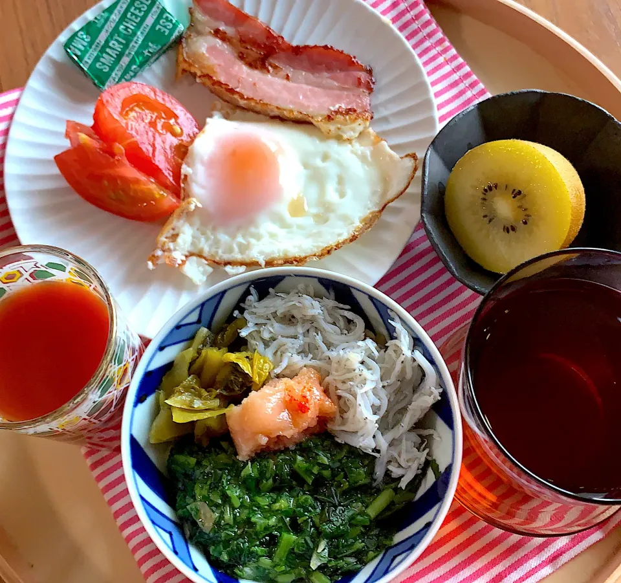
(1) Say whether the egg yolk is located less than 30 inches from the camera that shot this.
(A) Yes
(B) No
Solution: (A)
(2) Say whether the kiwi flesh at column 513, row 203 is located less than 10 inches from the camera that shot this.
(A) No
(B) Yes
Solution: (A)
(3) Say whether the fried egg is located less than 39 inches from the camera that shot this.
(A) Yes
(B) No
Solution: (A)
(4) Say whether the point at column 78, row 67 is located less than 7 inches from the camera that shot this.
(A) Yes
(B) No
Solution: (B)
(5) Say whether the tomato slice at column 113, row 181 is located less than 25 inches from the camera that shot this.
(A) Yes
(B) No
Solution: (A)
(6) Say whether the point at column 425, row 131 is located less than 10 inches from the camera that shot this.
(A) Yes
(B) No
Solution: (B)
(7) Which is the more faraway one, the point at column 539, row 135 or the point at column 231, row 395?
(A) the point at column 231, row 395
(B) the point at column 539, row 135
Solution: (B)
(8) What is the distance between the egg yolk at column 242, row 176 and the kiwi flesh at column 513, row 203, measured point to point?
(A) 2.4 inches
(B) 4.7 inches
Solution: (B)
